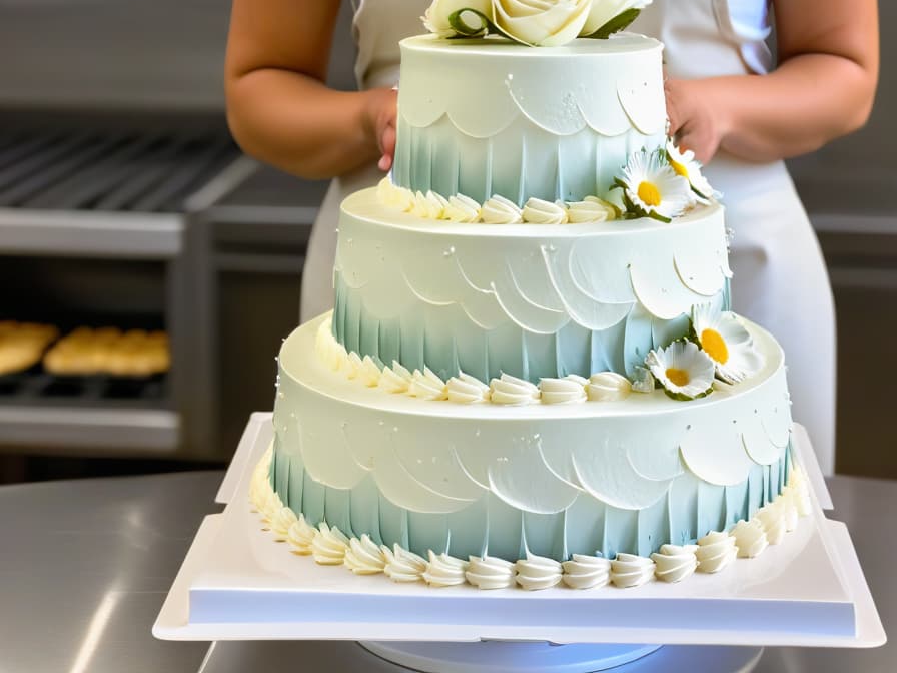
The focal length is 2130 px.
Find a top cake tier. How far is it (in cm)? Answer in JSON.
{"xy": [526, 115], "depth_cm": 132.5}
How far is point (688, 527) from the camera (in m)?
1.32
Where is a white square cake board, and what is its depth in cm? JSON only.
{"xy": [383, 609], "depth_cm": 127.0}
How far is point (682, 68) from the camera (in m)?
1.76
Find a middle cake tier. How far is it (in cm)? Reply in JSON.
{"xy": [521, 290], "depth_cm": 130.8}
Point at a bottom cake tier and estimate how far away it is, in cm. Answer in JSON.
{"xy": [523, 464], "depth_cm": 128.9}
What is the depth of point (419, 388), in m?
1.32
